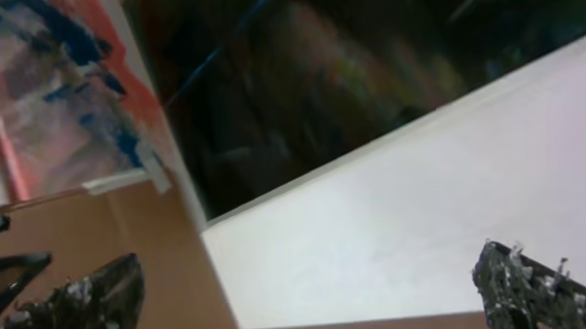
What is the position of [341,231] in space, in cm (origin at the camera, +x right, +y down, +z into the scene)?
(11.4, 15.7, 77.8)

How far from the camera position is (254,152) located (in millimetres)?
1097

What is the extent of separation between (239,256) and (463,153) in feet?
2.385

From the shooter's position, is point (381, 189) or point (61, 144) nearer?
point (381, 189)

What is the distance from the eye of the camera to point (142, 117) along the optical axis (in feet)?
3.688

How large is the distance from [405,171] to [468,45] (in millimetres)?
284

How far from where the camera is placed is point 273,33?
0.990m

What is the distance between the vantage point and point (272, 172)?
1.050 m

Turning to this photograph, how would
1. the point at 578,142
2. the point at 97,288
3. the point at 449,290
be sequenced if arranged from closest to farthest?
1. the point at 97,288
2. the point at 578,142
3. the point at 449,290

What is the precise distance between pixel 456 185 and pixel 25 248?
0.987m

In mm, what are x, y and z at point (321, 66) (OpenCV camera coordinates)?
(77, -267, 899)

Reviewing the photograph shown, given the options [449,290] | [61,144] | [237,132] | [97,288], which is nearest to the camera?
[97,288]

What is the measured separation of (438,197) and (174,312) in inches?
32.53

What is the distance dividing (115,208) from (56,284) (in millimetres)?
236

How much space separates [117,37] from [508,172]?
1243 millimetres

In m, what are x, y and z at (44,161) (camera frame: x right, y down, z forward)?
(-0.651, -0.007, 0.884)

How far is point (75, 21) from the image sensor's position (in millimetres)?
1028

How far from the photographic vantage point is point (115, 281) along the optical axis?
0.280ft

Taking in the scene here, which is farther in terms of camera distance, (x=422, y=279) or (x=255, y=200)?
(x=255, y=200)

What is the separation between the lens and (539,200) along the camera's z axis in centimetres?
51.9

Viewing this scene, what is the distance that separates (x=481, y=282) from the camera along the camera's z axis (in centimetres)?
8.4

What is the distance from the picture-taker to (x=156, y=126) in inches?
45.46

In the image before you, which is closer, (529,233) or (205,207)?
(529,233)
